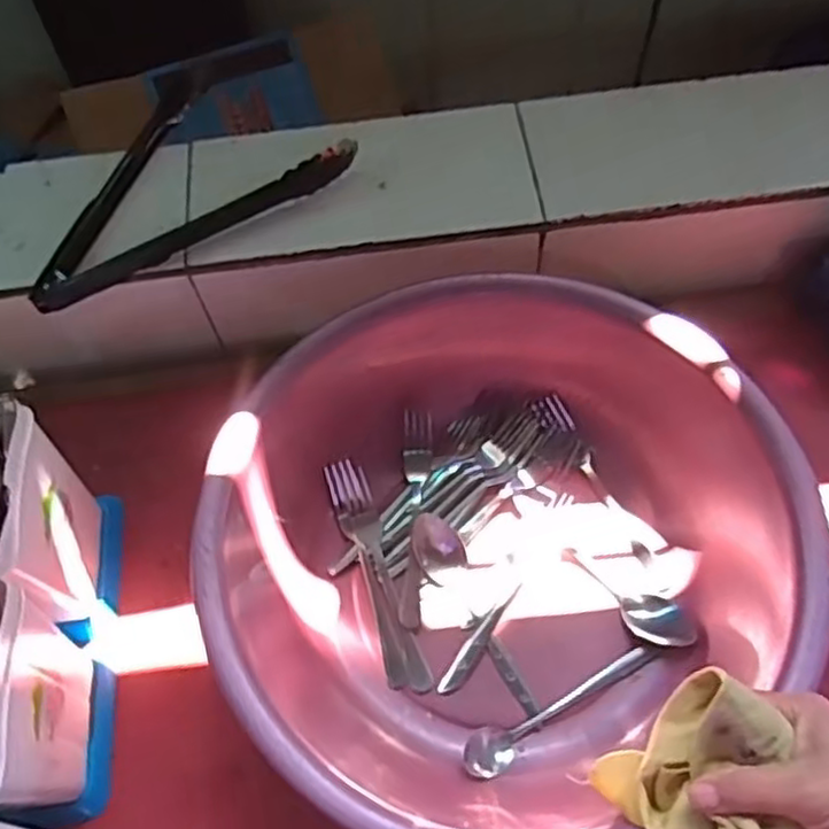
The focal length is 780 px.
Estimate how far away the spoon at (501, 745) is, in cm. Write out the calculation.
Edge pixels: (471, 777), (647, 645)
Actual size across the view ≈ 15.3 cm
Size in pixels = √((647 − 471)² + (777 − 645)²) = 220 px
Depth = focal length × actual size ÷ size in pixels = 780 × 15.3 ÷ 220 = 54.2 cm
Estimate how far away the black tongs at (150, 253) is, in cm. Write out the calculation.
Edge pixels: (30, 296), (358, 144)
Actual size across the view ≈ 32.2 cm
Size in pixels = √((358 − 30)² + (296 − 144)²) = 362 px
Depth = focal length × actual size ÷ size in pixels = 780 × 32.2 ÷ 362 = 69.4 cm
